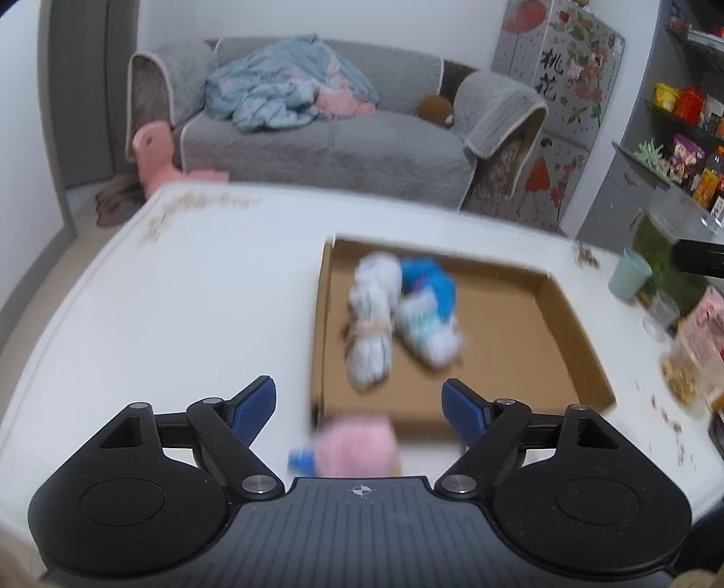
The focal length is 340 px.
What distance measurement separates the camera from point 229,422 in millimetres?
94

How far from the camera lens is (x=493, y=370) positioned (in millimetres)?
362

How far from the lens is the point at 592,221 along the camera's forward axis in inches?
55.25

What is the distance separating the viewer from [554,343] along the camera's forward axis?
41.0cm

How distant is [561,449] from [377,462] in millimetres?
183

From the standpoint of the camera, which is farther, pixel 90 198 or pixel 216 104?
pixel 90 198

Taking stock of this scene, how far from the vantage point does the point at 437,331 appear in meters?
0.339

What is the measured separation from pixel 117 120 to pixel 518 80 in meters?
2.182

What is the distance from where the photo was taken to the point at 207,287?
38.8 centimetres

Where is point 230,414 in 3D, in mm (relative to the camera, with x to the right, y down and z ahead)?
(-41, 34, 97)

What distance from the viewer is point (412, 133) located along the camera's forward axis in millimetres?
1261

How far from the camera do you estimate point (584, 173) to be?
1.425m

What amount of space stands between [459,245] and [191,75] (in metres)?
1.295

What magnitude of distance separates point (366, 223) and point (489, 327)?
0.264 m

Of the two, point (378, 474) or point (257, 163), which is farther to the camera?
point (257, 163)

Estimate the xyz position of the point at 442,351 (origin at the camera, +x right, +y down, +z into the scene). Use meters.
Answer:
(0.080, 0.043, 0.332)

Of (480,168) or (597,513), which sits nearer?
(597,513)
